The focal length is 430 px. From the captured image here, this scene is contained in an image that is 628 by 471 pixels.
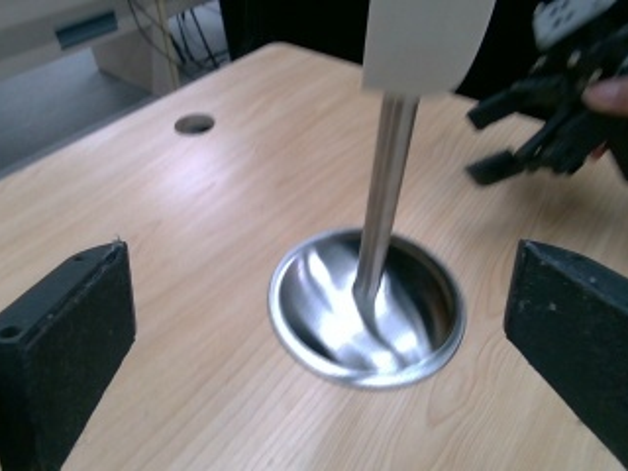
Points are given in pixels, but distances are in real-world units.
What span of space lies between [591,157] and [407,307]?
0.856 feet

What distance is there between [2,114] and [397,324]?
6.483 ft

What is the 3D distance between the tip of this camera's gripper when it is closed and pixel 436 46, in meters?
0.134

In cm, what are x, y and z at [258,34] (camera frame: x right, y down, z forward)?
(-19.3, -68.8, 144.0)

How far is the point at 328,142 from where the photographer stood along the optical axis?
0.481m

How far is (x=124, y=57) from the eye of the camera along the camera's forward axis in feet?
5.754

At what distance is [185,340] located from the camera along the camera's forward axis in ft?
0.996

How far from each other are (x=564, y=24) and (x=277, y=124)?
0.953 feet

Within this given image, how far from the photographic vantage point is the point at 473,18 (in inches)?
7.29

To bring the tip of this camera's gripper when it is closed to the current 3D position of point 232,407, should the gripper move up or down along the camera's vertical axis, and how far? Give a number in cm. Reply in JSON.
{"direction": "down", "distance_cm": 10.4}

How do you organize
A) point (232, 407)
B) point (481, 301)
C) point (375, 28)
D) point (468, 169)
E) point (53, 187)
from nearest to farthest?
point (375, 28) → point (232, 407) → point (481, 301) → point (468, 169) → point (53, 187)

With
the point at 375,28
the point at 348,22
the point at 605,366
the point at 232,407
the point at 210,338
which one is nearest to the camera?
the point at 605,366

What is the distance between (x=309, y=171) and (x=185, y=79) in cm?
158.9

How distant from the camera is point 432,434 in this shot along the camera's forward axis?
0.267 meters

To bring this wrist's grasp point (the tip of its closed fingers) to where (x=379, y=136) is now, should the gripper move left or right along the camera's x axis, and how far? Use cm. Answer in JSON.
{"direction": "right", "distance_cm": 3.7}

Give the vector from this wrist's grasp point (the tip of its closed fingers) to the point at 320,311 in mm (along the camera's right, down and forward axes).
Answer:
(6, 49, 209)

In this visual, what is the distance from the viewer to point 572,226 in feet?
1.303

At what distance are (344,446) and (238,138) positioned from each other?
0.346 meters

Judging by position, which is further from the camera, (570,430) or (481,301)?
(481,301)

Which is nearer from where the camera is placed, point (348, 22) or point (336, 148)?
point (336, 148)

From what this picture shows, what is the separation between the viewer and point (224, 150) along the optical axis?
1.537ft

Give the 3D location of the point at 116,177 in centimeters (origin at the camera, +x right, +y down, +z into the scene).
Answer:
(-20.8, -6.1, 43.0)

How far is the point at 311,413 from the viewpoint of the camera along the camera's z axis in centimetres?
27.2

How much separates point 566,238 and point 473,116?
0.138 meters

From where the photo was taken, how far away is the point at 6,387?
5.6 cm

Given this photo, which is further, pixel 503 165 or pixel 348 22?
pixel 348 22

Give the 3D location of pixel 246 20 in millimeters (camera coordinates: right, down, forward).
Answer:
(-234, -736, 1437)
